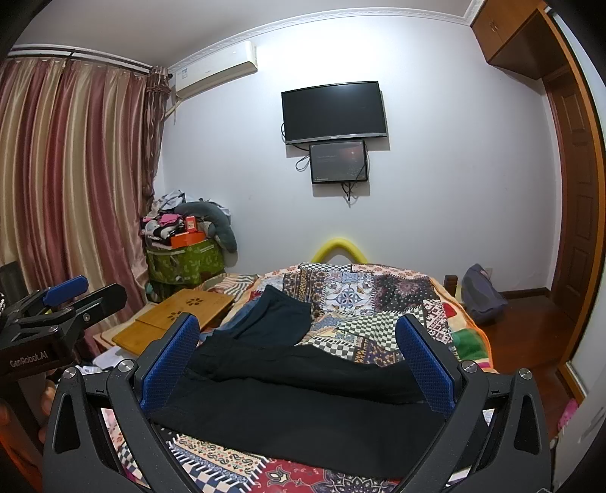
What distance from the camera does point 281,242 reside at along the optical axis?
1.859m

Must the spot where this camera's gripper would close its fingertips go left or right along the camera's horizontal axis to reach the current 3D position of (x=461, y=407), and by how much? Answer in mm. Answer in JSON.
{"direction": "right", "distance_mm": 50}

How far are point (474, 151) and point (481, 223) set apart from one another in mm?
546

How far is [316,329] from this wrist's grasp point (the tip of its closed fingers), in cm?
52.2

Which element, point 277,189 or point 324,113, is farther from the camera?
point 277,189

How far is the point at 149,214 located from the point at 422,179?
226.8 cm

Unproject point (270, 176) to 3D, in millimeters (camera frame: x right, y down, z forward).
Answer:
(-202, -576, 1739)

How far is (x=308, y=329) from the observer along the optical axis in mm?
721

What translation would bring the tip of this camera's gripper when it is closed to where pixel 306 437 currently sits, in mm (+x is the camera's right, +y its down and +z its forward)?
(13, 225, 123)

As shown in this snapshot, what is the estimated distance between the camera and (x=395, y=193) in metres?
1.511

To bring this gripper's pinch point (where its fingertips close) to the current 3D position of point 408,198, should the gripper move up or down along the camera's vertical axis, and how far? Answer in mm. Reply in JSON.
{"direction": "up", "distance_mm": 409}

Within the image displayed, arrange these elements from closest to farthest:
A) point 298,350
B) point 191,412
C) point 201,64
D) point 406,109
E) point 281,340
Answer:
point 191,412
point 298,350
point 281,340
point 406,109
point 201,64

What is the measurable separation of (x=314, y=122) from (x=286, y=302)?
4.212 feet

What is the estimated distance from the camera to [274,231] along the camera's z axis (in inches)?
72.97

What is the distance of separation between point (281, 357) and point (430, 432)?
33.7 cm

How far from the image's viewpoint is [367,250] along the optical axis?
1685 mm

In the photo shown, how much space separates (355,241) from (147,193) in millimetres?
1886

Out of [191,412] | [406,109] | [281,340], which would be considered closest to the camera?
[191,412]

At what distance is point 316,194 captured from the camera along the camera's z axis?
5.508 ft

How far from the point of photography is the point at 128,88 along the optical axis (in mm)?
1336

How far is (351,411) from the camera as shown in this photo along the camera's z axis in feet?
1.006

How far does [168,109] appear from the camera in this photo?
180.3cm

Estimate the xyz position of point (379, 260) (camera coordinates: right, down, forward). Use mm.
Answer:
(619, 70, 1677)

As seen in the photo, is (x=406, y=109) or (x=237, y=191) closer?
(x=406, y=109)

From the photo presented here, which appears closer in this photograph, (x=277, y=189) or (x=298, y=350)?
(x=298, y=350)

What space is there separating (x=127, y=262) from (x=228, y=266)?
91.2 centimetres

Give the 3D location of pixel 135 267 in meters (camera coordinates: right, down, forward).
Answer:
(-1.347, 0.138, 1.614)
